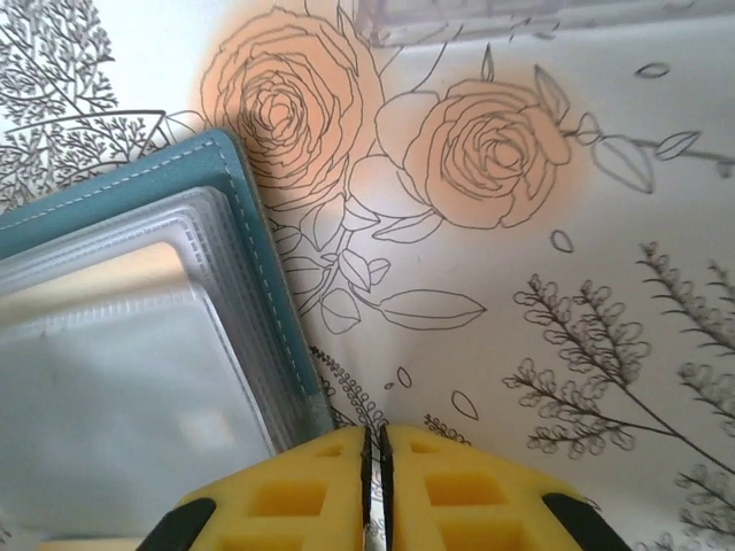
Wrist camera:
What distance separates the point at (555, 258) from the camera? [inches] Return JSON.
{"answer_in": 3.1}
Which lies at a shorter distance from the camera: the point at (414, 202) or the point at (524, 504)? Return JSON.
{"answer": "point at (524, 504)"}
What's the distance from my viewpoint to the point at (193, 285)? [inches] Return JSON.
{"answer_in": 3.4}
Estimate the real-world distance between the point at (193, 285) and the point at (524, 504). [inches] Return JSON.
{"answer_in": 2.7}
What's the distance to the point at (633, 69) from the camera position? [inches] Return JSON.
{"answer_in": 2.8}
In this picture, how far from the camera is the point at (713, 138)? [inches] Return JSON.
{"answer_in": 2.7}
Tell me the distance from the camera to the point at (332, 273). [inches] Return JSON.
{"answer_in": 3.7}
